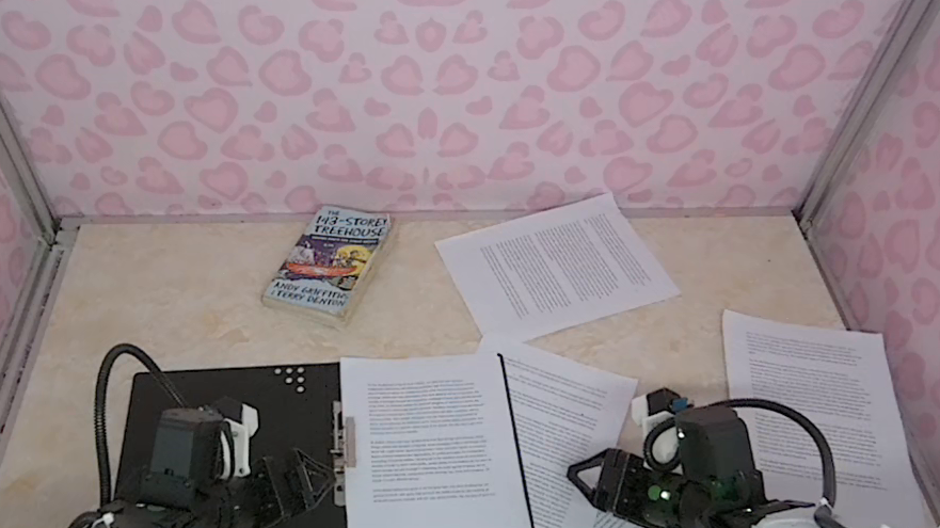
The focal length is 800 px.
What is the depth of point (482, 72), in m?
1.086
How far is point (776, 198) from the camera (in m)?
1.262
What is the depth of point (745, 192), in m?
1.257
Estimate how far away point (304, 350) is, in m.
1.080
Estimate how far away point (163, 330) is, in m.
1.105
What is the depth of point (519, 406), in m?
1.017
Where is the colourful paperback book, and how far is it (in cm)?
(323, 270), 113.3 cm
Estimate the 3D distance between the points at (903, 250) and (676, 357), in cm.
33.9
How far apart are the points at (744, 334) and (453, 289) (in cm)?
40.0
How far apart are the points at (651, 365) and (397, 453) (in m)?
0.363
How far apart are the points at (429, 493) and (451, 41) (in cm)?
57.6
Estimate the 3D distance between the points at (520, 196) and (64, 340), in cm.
70.4
